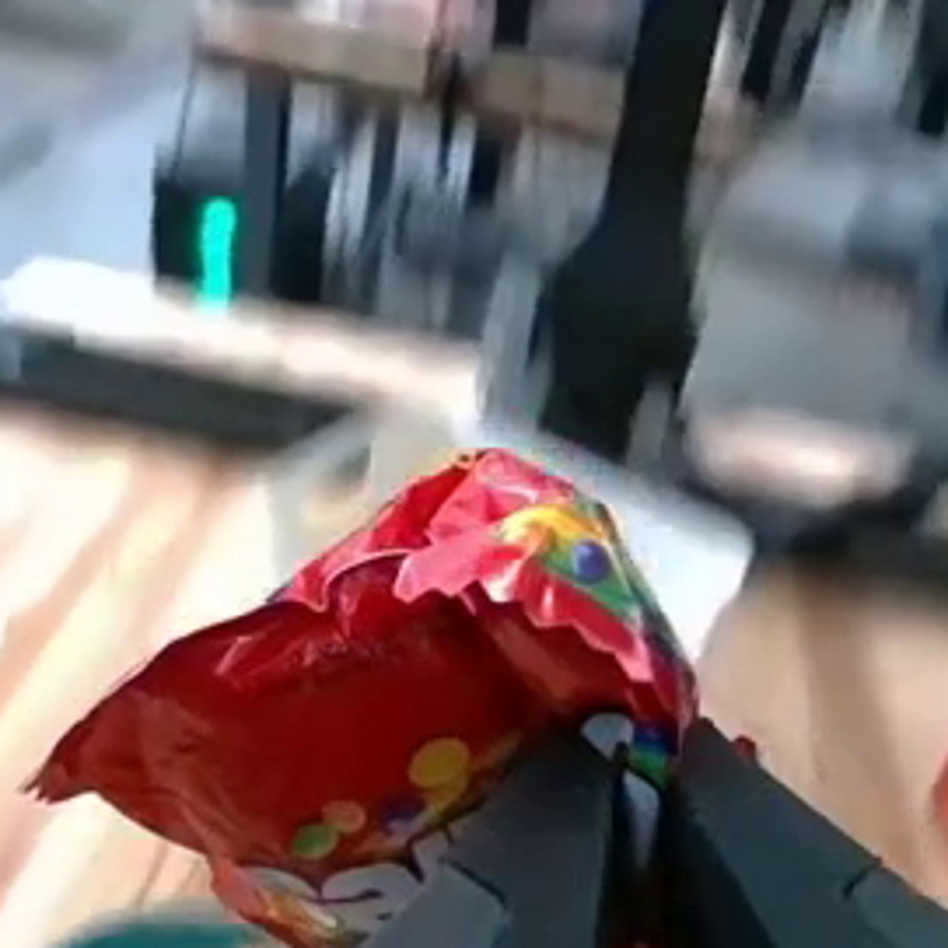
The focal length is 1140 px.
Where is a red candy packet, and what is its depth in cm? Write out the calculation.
Pixel: (302, 743)
Edge pixels: (161, 835), (638, 578)
Span in the image = √((638 − 161)² + (835 − 578)²) = 542 px
Real span ≈ 5.7 cm
Depth = focal length × real span / span in the image = 1140 × 5.7 / 542 = 12.0 cm
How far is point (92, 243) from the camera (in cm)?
302.4
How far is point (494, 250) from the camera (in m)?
2.67
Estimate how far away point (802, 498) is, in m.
0.68
